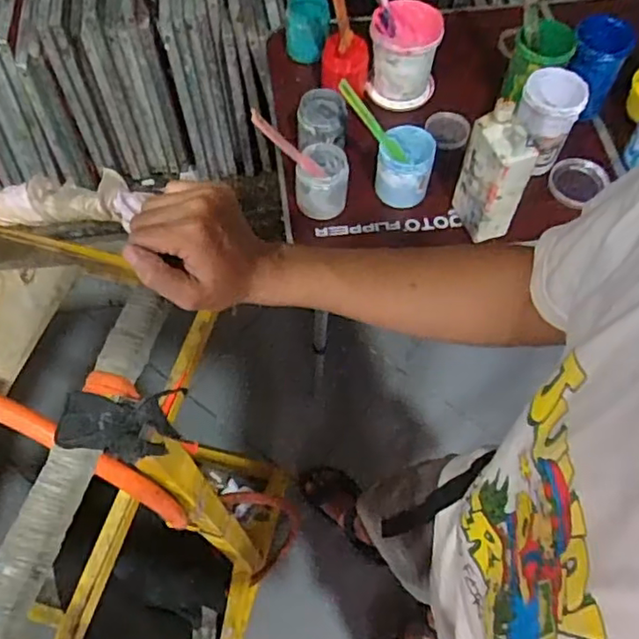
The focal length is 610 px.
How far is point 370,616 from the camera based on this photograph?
1349mm

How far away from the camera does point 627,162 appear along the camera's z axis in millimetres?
1048

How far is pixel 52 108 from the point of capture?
1475 mm

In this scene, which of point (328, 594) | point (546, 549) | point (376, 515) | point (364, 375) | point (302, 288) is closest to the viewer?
point (546, 549)

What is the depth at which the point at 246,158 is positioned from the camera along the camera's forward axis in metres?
1.77

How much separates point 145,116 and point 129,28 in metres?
0.26

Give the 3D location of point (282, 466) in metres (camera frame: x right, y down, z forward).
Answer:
(-0.092, 0.361, 1.504)

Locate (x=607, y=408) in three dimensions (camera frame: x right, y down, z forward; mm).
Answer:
(131, 41, 277)

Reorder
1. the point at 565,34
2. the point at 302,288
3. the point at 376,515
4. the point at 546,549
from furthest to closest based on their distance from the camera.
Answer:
the point at 565,34, the point at 376,515, the point at 302,288, the point at 546,549

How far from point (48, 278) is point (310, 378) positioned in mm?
985

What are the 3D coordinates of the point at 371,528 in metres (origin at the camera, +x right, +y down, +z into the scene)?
(0.079, 0.317, 0.925)

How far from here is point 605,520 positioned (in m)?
0.26

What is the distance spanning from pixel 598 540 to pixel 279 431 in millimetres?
1307

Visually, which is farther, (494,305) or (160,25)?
(160,25)

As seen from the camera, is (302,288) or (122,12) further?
(122,12)

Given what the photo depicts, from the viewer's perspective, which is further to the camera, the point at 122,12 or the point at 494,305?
the point at 122,12

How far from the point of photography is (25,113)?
145.1cm

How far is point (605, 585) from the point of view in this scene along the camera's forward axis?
0.833ft

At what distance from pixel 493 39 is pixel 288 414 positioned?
0.96m

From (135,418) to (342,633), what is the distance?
45.24 inches

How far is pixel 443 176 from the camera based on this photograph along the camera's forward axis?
3.702 ft

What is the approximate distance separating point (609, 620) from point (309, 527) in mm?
1187

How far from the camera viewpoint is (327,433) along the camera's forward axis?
5.073 feet
